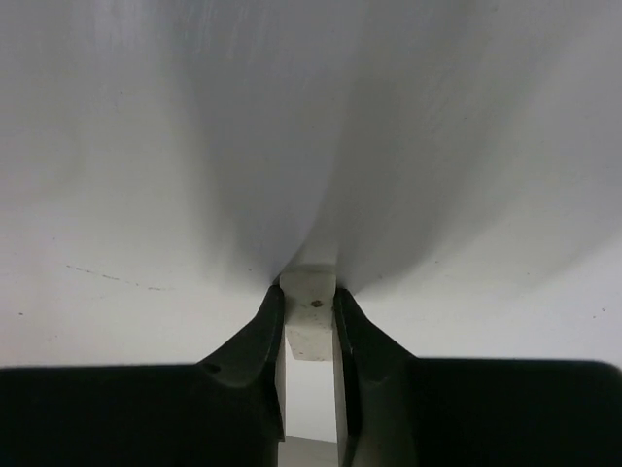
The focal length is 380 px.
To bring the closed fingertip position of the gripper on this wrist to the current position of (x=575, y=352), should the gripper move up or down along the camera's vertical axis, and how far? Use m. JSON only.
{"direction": "down", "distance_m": 0.033}

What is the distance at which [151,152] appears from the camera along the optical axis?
9.9 cm

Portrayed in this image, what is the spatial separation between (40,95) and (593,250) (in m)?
0.160

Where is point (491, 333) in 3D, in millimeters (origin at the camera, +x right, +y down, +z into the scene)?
(78, 42, 170)

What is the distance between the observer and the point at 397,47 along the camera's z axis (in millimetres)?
75

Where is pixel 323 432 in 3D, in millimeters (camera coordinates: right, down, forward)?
(5, 171, 336)

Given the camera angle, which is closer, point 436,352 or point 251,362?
point 251,362

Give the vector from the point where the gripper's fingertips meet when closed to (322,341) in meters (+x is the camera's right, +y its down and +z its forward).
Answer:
(0.004, 0.021, 0.007)

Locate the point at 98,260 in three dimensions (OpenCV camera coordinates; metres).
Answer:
(-0.081, 0.008, 0.140)

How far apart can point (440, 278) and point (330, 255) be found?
42mm

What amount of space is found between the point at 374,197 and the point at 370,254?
2.7 cm

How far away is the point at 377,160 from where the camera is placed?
97 millimetres

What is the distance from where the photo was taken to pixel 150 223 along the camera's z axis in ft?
0.398

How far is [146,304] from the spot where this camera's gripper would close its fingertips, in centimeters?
7.3

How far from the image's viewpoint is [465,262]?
129 mm

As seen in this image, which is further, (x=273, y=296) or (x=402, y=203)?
(x=273, y=296)

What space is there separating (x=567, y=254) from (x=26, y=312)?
0.226 m

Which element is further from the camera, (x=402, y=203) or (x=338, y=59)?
(x=402, y=203)

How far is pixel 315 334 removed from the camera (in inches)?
5.89

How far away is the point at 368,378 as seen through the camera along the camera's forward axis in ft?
0.240

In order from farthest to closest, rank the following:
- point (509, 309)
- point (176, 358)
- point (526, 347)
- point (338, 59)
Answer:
point (176, 358)
point (526, 347)
point (509, 309)
point (338, 59)

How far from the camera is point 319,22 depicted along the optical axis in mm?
72

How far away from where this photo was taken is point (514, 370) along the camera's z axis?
0.033 metres

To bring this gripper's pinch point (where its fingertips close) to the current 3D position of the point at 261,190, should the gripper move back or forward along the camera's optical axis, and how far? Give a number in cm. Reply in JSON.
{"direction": "back", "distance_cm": 4.1}

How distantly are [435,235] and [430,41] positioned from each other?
61mm

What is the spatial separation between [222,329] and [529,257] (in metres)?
0.133

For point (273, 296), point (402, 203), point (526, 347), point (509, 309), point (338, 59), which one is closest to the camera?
point (338, 59)
